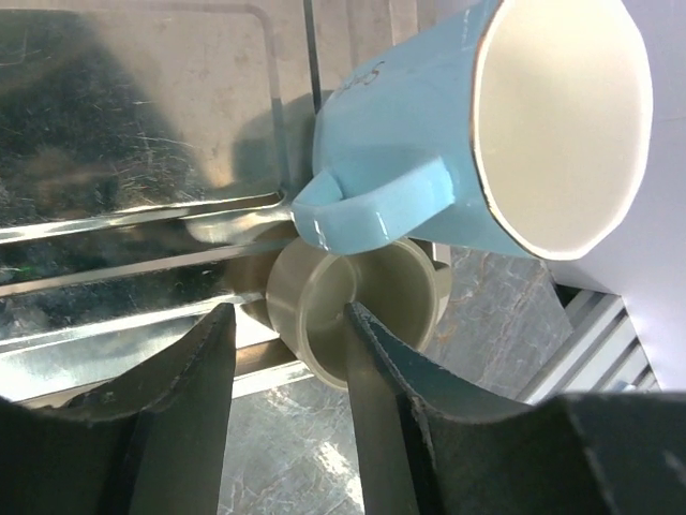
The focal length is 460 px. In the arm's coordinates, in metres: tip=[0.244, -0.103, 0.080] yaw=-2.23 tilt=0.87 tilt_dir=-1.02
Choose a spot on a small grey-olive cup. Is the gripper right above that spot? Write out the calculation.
Small grey-olive cup: at (378, 290)
Going straight down, the gripper lands at: (232, 283)
Offset right in the image ≈ 0.063 m
Offset up in the image ≈ -0.003 m
Image right, in the arm's axes = (cos(yaw), sin(yaw)) = (cos(-2.23), sin(-2.23)) = (-0.612, -0.790)
Image up, in the arm's axes = (-sin(yaw), cos(yaw)) = (0.790, -0.612)
Move = offset right × image right + offset up × image up = 0.063 × (-0.612, -0.790) + (-0.003) × (0.790, -0.612) = (-0.041, -0.048) m
Target = tip + move = (0.244, -0.103) + (-0.041, -0.048) = (0.203, -0.151) m
Distance to move = √((-0.041)² + (-0.048)²) = 0.063 m
Lined up (within 0.02 m)? 0.063 ≥ 0.02, so no
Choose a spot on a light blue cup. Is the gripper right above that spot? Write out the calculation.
Light blue cup: at (400, 118)
Going straight down, the gripper lands at: (232, 283)
Offset right in the image ≈ 0.031 m
Offset up in the image ≈ 0.061 m
Image right, in the arm's axes = (cos(yaw), sin(yaw)) = (cos(-2.23), sin(-2.23)) = (-0.612, -0.790)
Image up, in the arm's axes = (-sin(yaw), cos(yaw)) = (0.790, -0.612)
Move = offset right × image right + offset up × image up = 0.031 × (-0.612, -0.790) + 0.061 × (0.790, -0.612) = (0.029, -0.062) m
Target = tip + move = (0.244, -0.103) + (0.029, -0.062) = (0.273, -0.165) m
Distance to move = √(0.029² + (-0.062)²) = 0.068 m
Lined up (within 0.02 m)? 0.068 ≥ 0.02, so no
